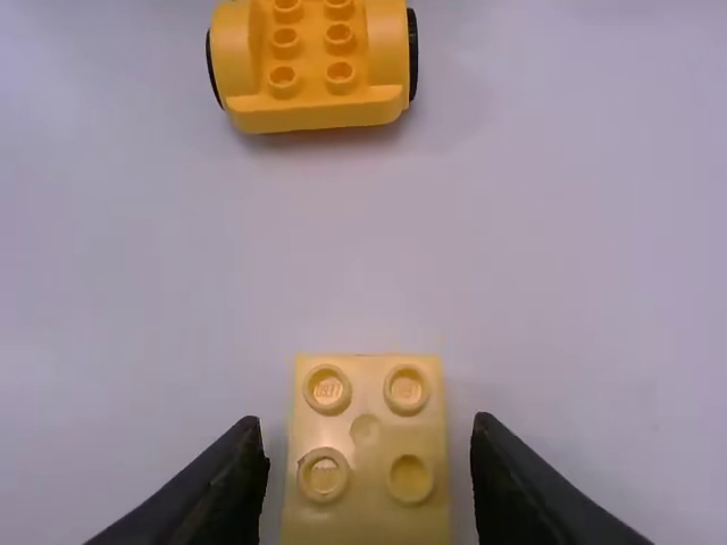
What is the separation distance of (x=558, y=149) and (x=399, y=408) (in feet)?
0.329

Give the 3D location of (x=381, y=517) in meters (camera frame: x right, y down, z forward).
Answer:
(0.003, 0.043, 0.080)

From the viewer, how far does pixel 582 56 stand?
15.5 centimetres

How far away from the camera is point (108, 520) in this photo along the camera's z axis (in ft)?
0.337

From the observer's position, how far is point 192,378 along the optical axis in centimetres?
11.5

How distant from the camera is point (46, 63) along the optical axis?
0.547 ft

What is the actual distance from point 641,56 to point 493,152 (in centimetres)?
6.9

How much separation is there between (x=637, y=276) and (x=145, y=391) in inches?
5.31

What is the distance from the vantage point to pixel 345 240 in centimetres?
13.0

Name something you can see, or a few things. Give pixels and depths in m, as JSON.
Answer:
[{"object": "loose yellow block", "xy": [367, 453], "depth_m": 0.084}]

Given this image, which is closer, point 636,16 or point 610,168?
point 610,168

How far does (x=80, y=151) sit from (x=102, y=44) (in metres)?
0.052

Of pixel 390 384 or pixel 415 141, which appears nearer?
pixel 390 384

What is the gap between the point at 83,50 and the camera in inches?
6.63

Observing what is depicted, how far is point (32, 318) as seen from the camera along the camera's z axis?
12.4cm

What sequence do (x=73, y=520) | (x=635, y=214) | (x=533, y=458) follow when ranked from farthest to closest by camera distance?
1. (x=635, y=214)
2. (x=73, y=520)
3. (x=533, y=458)

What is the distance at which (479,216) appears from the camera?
13.1 centimetres

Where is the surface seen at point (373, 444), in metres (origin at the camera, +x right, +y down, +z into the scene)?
(0.002, 0.032, 0.085)
